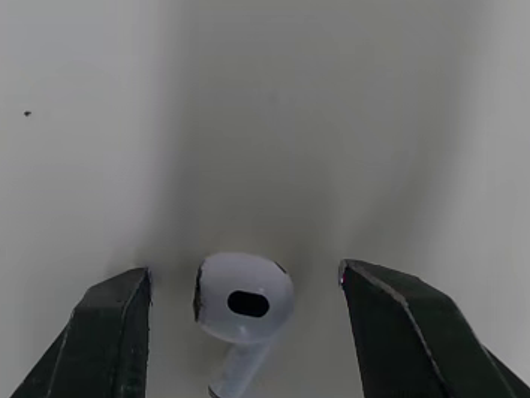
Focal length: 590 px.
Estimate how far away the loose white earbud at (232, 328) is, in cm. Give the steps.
Actual size ≈ 1.3 cm
Endpoints: (202, 328), (280, 328)
Size in pixels = 280 - 202 = 78 px
Depth = focal length × actual size / size in pixels = 590 × 1.3 / 78 = 9.8 cm
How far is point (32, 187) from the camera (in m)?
0.098
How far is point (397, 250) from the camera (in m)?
0.104
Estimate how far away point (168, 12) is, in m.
0.088
